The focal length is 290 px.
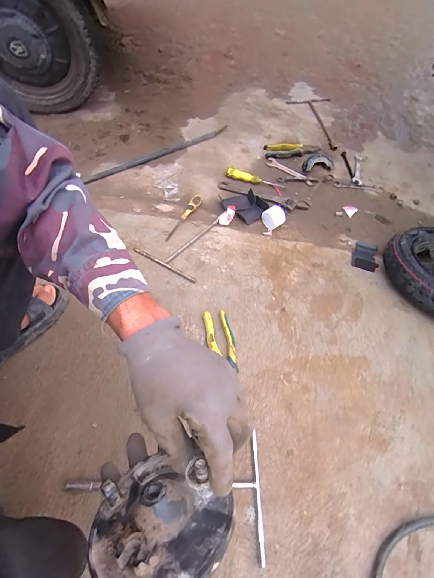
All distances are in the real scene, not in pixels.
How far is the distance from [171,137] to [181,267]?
573 millimetres

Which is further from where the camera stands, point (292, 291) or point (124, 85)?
point (124, 85)

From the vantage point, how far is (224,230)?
2.761 feet

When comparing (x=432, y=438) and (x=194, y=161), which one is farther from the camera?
(x=194, y=161)

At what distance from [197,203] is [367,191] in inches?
21.67

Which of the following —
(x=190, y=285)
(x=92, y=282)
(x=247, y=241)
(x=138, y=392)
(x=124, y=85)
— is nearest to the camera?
(x=138, y=392)

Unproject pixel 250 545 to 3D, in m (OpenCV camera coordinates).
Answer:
(0.047, 0.363, 0.415)

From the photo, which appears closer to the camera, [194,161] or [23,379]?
[23,379]

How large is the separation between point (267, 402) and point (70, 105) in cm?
115.3

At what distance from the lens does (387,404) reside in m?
0.543

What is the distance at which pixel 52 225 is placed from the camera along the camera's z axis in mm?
301

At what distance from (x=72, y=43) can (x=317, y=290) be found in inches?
39.28

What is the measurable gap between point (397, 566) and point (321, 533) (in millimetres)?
107

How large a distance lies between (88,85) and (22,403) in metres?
0.991

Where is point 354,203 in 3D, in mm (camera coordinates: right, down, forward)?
(428, -267, 912)

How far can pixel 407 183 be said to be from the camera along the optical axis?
37.31 inches

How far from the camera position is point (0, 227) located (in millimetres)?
285

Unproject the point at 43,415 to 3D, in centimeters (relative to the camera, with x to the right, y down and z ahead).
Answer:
(-29.4, 21.5, 49.7)

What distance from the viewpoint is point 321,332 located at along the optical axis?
630 millimetres

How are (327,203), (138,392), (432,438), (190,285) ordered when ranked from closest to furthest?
(138,392), (432,438), (190,285), (327,203)

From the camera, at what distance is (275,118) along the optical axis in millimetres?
1087

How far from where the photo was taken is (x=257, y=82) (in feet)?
3.811

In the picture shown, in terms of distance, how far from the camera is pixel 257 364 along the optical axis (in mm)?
577
